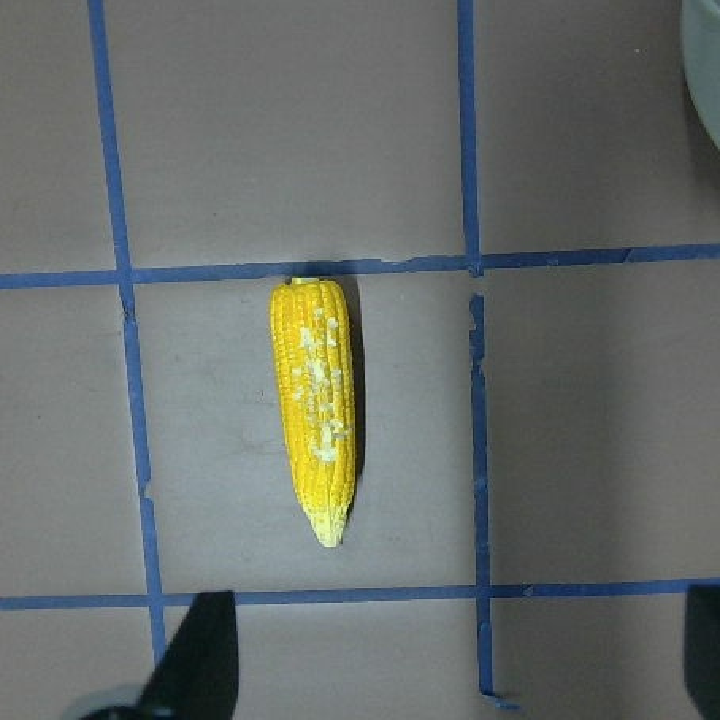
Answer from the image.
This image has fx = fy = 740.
Q1. How broad is the corn at [310, 332], in centimetres? Use a full sentence.
A1. A grasp on the corn at [310, 332] requires a jaw opening of about 4.7 centimetres.

Q2. How long is the corn at [310, 332], measured along its longest visible side, in centimetres? Use a full sentence.
A2. Along its longest axis, the corn at [310, 332] measures 18.1 centimetres.

Q3. What distance separates the corn at [310, 332] from the camera, in centimetres? Use a full sentence.
A3. The corn at [310, 332] sits 45.4 centimetres from the camera.

